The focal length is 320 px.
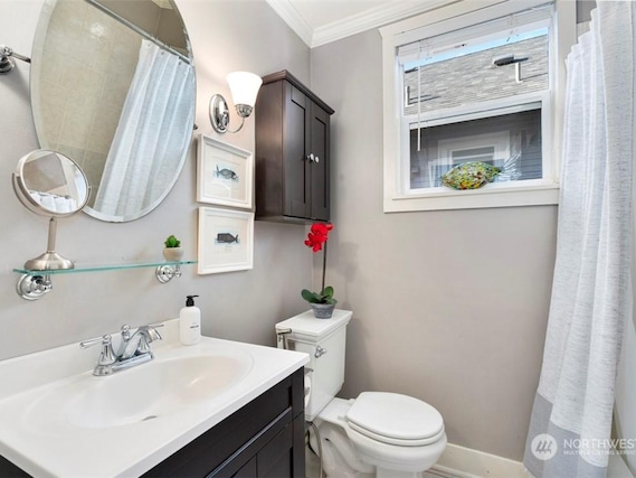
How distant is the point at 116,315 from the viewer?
92 cm

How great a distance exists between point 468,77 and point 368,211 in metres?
0.92

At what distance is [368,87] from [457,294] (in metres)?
1.31

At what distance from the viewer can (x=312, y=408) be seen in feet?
4.76

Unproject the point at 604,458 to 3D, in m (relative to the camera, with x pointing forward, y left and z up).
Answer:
(1.09, -0.94, -0.72)

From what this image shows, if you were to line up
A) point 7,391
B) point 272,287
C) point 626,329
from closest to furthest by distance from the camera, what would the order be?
point 7,391
point 626,329
point 272,287

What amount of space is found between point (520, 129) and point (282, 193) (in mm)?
1306

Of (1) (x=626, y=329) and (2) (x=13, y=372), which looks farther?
(1) (x=626, y=329)

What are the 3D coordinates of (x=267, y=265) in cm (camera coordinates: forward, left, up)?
(162, 26, -14)

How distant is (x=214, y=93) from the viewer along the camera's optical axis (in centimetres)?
130

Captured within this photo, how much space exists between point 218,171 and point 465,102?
1.43 metres

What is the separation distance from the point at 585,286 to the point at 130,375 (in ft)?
5.17

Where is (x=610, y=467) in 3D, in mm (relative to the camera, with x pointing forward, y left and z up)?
(1169, -1028, -803)

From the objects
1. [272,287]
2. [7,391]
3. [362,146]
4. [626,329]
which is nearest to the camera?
[7,391]

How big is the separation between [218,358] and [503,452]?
60.8 inches

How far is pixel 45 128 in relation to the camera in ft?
2.56

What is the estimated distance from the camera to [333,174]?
204 cm

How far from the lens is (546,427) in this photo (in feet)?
4.65

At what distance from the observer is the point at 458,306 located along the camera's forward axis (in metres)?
1.72

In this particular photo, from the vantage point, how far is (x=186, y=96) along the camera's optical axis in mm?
1151

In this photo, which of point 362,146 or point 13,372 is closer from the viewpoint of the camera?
point 13,372

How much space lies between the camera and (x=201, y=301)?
1.22m

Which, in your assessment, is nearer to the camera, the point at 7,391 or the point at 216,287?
the point at 7,391
